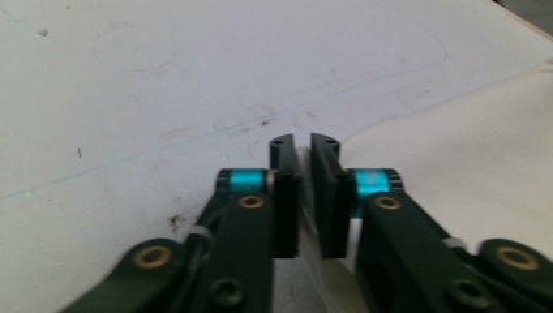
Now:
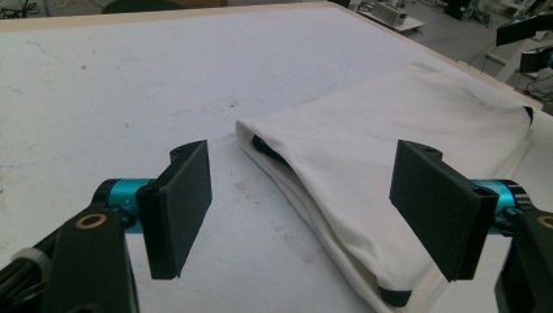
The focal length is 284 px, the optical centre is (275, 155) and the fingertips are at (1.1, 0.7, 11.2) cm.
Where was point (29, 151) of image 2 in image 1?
out of view
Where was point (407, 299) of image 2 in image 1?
out of view
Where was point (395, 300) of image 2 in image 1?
out of view
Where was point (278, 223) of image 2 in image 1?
out of view
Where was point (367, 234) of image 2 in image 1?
out of view
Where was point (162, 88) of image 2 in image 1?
[158, 80]
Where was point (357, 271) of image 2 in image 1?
out of view
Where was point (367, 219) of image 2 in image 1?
out of view
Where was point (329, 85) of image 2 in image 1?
[418, 92]
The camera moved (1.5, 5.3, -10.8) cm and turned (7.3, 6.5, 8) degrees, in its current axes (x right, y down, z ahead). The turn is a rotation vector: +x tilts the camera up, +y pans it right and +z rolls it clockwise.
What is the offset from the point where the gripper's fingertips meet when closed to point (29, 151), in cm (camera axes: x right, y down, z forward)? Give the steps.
Same point in image 1: out of view, so can't triangulate
Depth by eye ≈ 19.1 cm
Right of the camera ≈ -16.8 cm
Down from the camera ≈ -0.3 cm
From the fingertips = (right, down, depth) - fingertips = (-16.8, -0.3, 19.1) - (1.1, 0.7, 11.2) = (-17.9, -1.0, 7.9) cm
Is that point where the fingertips would close? no
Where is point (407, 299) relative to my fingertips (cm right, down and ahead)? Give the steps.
Same point in image 1: out of view, so can't triangulate
Depth by eye ≈ 16.3 cm
Right of the camera ≈ 7.7 cm
Down from the camera ≈ 8.4 cm
From the fingertips = (right, down, depth) - fingertips = (7.7, 8.4, 16.3) - (1.1, 0.7, 11.2) = (6.6, 7.7, 5.1) cm
Is that point where the fingertips would close? no
